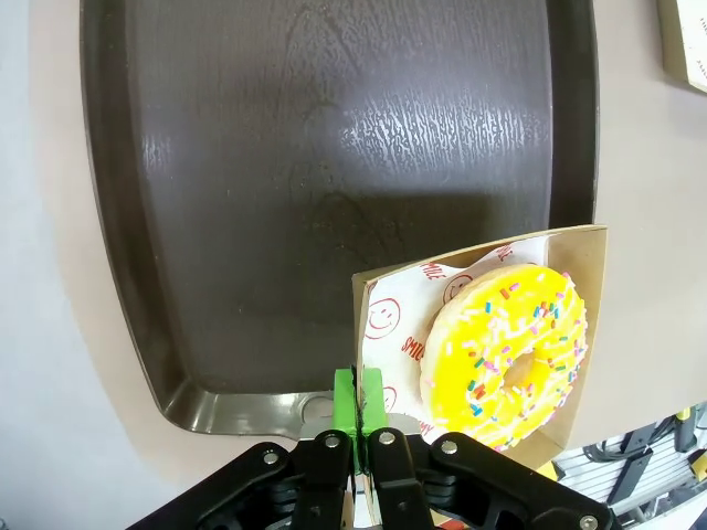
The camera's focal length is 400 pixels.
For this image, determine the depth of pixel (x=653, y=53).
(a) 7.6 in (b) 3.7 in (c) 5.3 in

a

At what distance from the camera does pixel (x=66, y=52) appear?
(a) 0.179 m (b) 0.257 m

a

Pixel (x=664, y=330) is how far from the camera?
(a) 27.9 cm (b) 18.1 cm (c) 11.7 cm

a

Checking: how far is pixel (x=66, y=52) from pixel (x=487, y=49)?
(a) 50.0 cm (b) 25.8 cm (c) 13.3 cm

b

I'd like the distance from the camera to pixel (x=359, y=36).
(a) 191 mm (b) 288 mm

a

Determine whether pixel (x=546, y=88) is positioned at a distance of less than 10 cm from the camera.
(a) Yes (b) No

b

